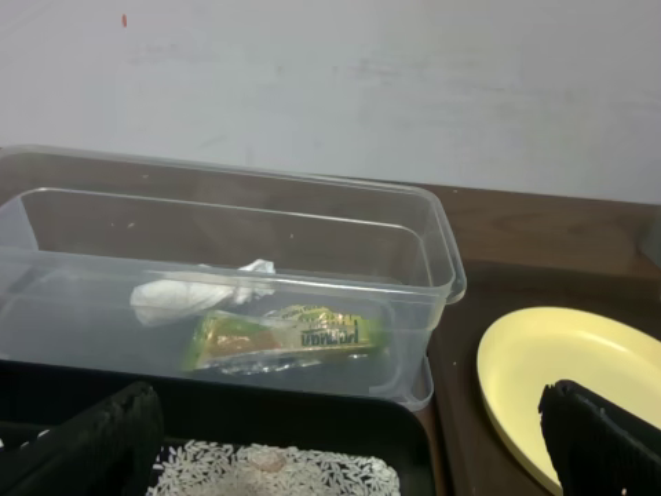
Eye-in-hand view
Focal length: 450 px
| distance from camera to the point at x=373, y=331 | 26.1 cm |
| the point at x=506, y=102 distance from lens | 56.2 cm |
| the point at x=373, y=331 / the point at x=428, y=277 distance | 5.3 cm |
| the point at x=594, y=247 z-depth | 51.2 cm |
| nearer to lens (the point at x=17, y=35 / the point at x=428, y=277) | the point at x=428, y=277 |
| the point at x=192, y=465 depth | 24.3 cm |
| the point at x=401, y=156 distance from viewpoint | 59.5 cm |
